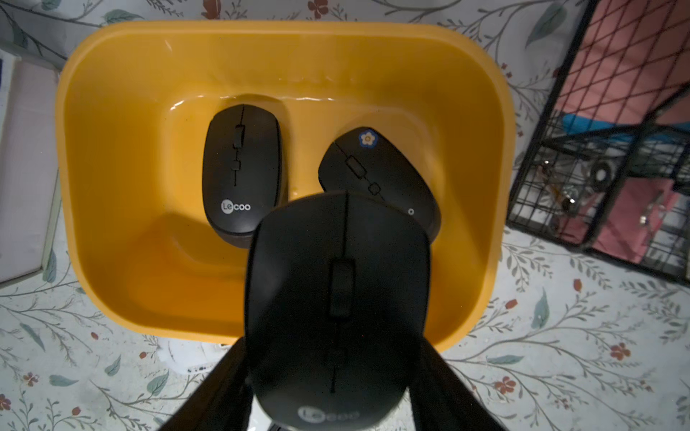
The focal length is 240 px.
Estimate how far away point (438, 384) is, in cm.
6.7
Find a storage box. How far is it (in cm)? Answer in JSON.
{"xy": [113, 149], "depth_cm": 15.5}
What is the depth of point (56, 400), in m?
0.243
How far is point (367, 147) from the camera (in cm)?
16.3
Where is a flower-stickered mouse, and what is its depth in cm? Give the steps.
Pixel: (373, 172)
Edge pixels: (327, 150), (436, 201)
Span in the image = √((436 − 327)² + (201 − 150)²) = 120 px
Real span ≈ 8.0 cm
Distance from the camera = focal length × real span ÷ span in the image = 240 × 8.0 ÷ 120 = 16.0 cm
